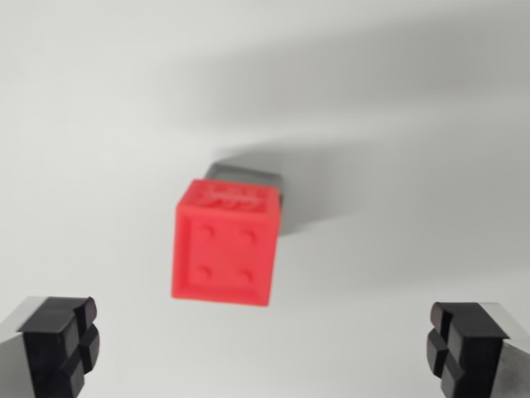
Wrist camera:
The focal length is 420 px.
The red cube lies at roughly 220 mm from the camera.
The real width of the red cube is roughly 53 mm.
